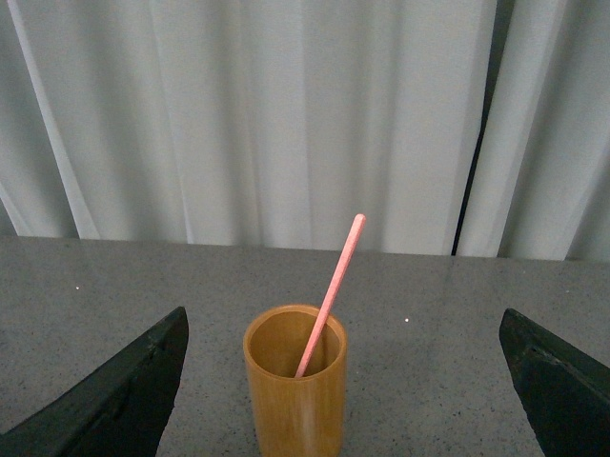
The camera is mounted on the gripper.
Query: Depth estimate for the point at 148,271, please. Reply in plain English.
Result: The camera depth at the point at 148,271 is 59.8 centimetres.
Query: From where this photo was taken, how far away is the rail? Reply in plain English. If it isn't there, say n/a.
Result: n/a
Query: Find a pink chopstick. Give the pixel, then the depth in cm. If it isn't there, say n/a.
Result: 333,287, 30.8 centimetres
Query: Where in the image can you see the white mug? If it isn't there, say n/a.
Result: n/a
